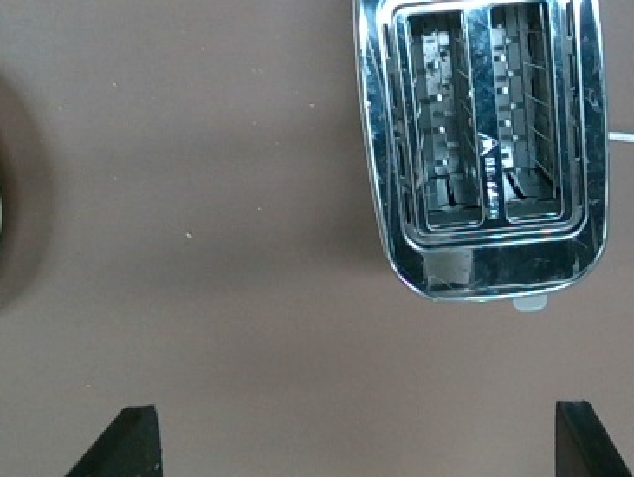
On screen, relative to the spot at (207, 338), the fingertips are lower.
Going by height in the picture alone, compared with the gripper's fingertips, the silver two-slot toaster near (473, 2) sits higher.
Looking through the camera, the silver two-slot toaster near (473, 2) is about 41 centimeters away.
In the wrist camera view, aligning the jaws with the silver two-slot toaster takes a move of 6 centimeters to the right and 13 centimeters up.
